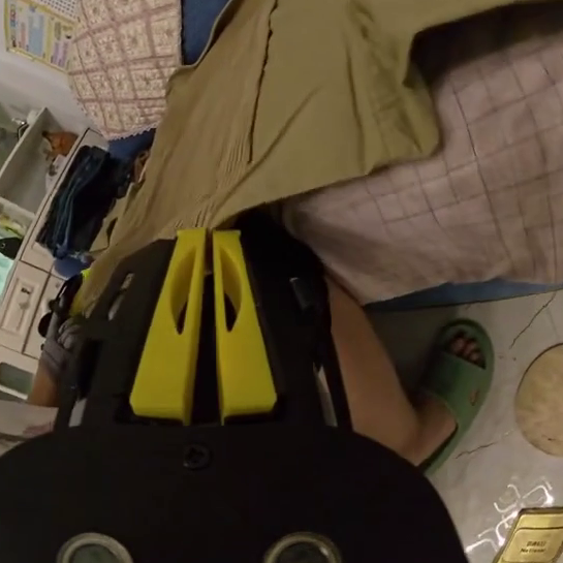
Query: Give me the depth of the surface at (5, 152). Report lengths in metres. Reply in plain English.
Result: The z-distance from the camera to the surface at (5, 152) is 1.927 m.
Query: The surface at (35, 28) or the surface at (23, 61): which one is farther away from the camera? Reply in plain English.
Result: Of the two, the surface at (35, 28) and the surface at (23, 61), the farther is the surface at (23, 61).
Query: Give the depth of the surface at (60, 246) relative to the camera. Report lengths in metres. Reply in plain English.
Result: From where the picture was taken, the surface at (60, 246) is about 1.032 m away.
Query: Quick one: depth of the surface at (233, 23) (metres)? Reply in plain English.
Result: The surface at (233, 23) is at a depth of 0.654 m.
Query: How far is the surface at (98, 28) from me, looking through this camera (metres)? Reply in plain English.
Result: From where the picture was taken, the surface at (98, 28) is about 0.796 m away.
